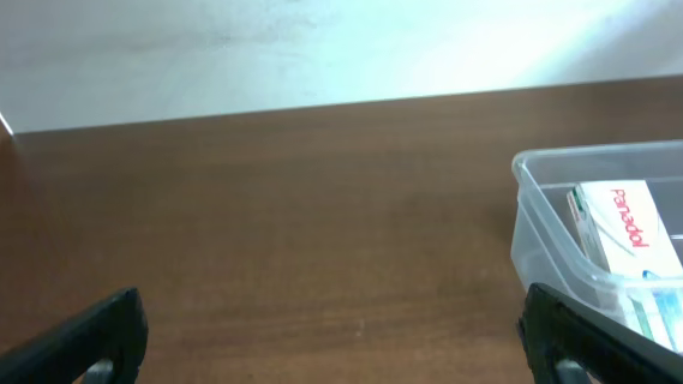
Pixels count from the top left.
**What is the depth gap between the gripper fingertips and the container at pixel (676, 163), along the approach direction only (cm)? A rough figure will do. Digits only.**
21

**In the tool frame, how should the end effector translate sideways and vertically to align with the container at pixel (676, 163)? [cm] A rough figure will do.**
27 to the right, 6 down

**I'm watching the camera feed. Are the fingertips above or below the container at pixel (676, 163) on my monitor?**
below

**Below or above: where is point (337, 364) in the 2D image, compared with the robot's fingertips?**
below

